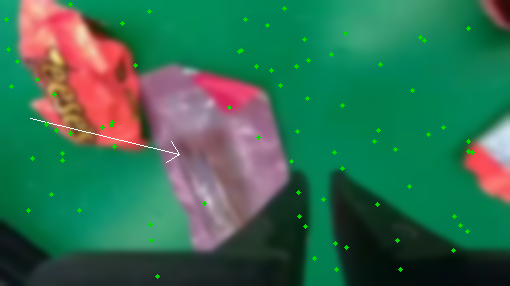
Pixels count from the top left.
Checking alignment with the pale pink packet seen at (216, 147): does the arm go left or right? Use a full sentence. With the gripper as reference, the pale pink packet seen at (216, 147) sits to the left.
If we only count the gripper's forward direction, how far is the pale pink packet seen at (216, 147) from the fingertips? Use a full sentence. Moving straight along its axis, the tool tip reaches the level of the pale pink packet seen at (216, 147) after 6 centimetres.
